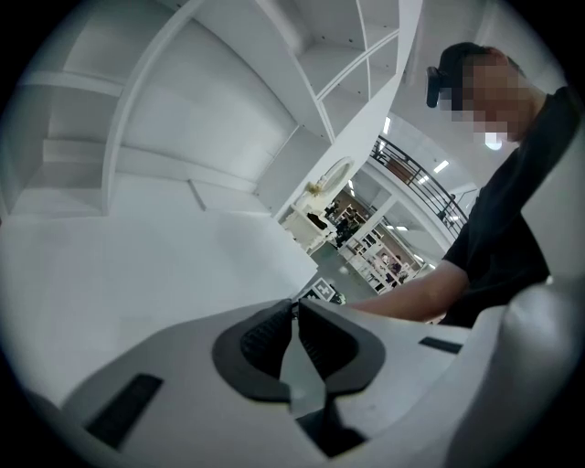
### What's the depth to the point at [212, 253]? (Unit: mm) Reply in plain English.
The range from the camera to the point at [212, 253] is 330 mm.

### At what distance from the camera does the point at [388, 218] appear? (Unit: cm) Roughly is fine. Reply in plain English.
The point at [388, 218] has a depth from the camera of 439 cm.

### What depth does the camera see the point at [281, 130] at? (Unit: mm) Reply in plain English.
The point at [281, 130] appears at a camera distance of 622 mm.

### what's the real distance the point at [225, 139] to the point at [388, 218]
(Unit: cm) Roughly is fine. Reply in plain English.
Measured in 3D, the distance from the point at [225, 139] to the point at [388, 218] is 538 cm.

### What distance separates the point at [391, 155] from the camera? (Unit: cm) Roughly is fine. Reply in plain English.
The range from the camera to the point at [391, 155] is 340 cm.

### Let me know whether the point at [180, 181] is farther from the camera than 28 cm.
Yes.

